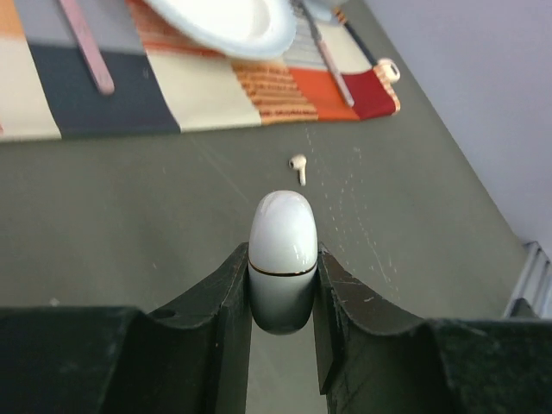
I want to know how far the spot at column 229, row 186 is from the camera. Answer in cm.
Answer:
30.8
Depth estimate for the spot at column 538, row 254, please. Answer in cm.
Answer:
66.7
I want to know how far the spot at column 199, row 165 is from the camera. Answer in cm.
Answer:
29.9
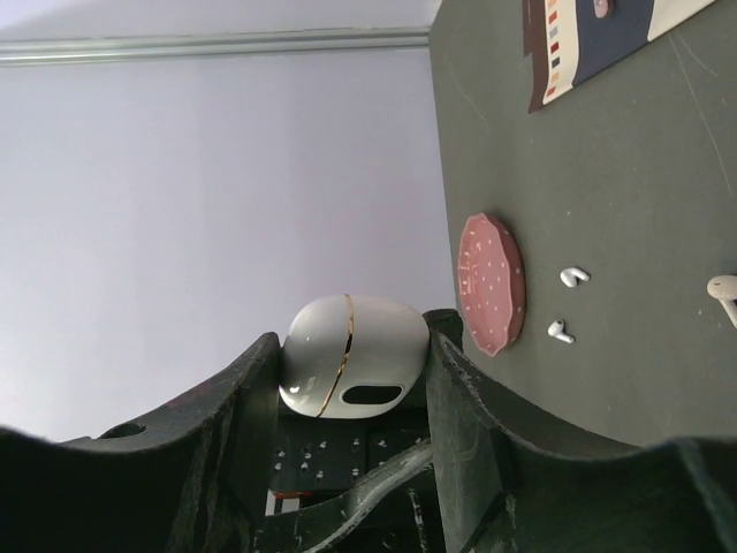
I want to know how far the spot at column 276, row 272 is from the camera. Answer in cm.
Answer:
85.7
Depth estimate for the spot at column 466, row 354, please. Answer in cm.
Answer:
80.3
I want to know how far the spot at column 509, row 152 is from the camera. Answer in cm.
Answer:
55.5
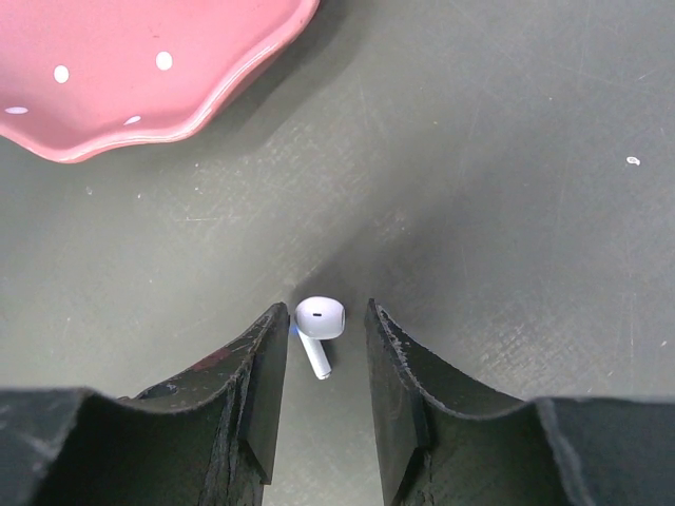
I want to know how far the spot at column 359, row 46 is from the camera. Answer in cm.
Answer:
14.1
Depth estimate for the spot at column 66, row 276, please. Answer in cm.
Answer:
17.8
I want to know how far the spot at column 469, row 162 is from the camera. Answer in cm.
Answer:
13.9
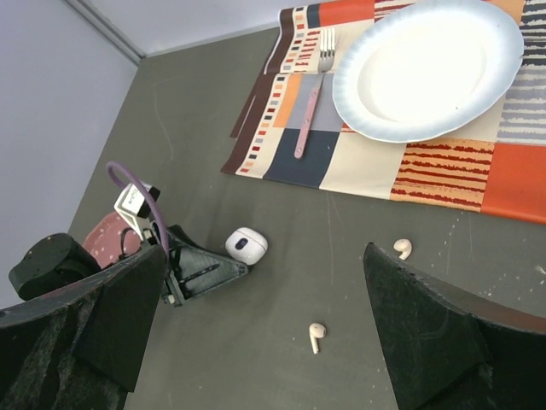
I want to know how far the spot at column 332, row 51 is from the camera. Answer in cm.
Answer:
51.6
Depth estimate for the spot at column 264, row 115, please. Answer in cm.
Answer:
54.2
I want to know how far the spot at column 361, row 366 is from the camera. Answer in cm.
Answer:
34.4
